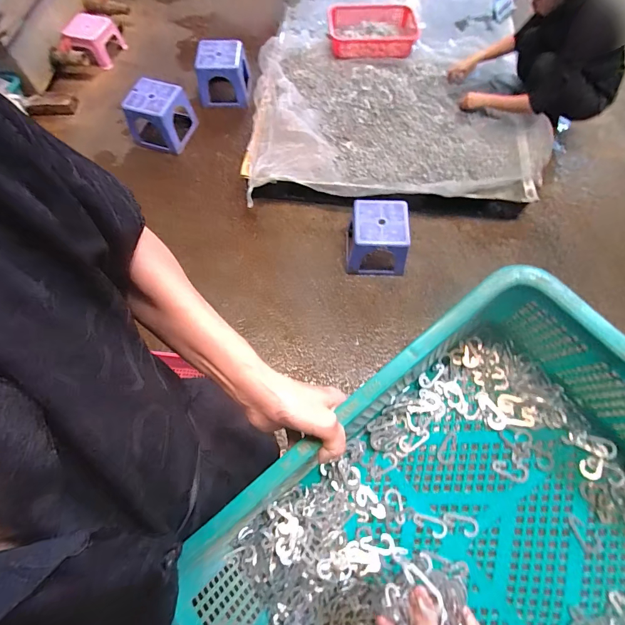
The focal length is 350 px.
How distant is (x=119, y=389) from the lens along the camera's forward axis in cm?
19.9

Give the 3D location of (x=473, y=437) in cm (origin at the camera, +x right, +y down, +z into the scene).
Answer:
(18.5, 14.3, 39.8)

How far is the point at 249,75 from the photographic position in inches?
76.42

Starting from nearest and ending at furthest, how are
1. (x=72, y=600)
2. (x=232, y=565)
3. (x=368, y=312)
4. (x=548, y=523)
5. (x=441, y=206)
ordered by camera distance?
(x=72, y=600) → (x=548, y=523) → (x=232, y=565) → (x=368, y=312) → (x=441, y=206)

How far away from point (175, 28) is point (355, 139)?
1441 mm

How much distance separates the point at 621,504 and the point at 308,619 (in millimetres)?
354

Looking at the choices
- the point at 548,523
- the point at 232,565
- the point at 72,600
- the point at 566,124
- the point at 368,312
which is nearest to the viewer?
the point at 72,600

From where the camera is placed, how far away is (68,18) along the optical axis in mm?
1953

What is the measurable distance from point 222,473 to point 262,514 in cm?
8.0

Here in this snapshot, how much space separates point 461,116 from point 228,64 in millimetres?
1192

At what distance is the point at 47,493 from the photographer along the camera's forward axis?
0.534 feet

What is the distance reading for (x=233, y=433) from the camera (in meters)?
0.434

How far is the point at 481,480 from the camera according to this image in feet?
1.271

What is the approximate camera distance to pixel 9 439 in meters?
0.149

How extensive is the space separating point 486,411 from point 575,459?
0.100 metres

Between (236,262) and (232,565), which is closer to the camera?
(232,565)

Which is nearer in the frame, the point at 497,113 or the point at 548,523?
the point at 548,523

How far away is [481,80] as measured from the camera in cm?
192.9

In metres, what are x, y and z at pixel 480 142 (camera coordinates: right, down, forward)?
(0.799, -0.806, 1.685)

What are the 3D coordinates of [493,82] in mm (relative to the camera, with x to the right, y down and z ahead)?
(984, -1248, 1939)

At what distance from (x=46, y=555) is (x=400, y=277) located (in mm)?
1500

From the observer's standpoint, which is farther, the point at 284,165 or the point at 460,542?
the point at 284,165

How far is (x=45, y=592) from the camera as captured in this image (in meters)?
0.164
